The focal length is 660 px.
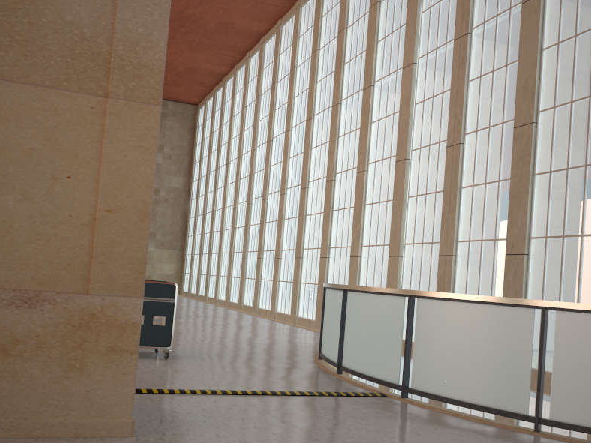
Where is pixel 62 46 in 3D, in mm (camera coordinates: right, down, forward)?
(-2389, -1798, 6942)

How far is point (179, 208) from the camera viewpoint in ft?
201

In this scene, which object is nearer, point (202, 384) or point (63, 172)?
point (63, 172)

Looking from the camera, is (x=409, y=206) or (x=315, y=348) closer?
(x=315, y=348)

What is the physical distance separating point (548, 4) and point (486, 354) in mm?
12075

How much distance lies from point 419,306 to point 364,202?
1649cm

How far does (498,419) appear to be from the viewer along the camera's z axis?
1744 centimetres

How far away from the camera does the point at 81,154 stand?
6943mm

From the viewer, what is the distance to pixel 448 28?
882 inches

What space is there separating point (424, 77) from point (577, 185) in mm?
8905

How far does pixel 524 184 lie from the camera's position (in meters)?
17.6

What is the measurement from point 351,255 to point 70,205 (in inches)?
825

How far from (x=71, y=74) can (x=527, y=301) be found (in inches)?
251

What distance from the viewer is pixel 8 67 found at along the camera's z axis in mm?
6752

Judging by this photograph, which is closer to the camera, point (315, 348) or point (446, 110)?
point (315, 348)

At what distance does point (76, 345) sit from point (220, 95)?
161 feet

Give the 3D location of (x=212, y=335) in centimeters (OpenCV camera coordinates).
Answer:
(-241, 332, 1921)

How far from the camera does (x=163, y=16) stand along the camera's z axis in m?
7.30

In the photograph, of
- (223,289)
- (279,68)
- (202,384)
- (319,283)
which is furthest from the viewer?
(223,289)

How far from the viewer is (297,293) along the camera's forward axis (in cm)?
3265

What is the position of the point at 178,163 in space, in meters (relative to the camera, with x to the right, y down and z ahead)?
(-10.74, -5.30, 61.66)

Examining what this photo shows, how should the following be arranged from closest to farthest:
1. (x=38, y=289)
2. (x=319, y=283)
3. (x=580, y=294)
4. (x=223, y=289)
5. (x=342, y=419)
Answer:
1. (x=38, y=289)
2. (x=342, y=419)
3. (x=580, y=294)
4. (x=319, y=283)
5. (x=223, y=289)

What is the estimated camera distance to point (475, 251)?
1955 cm
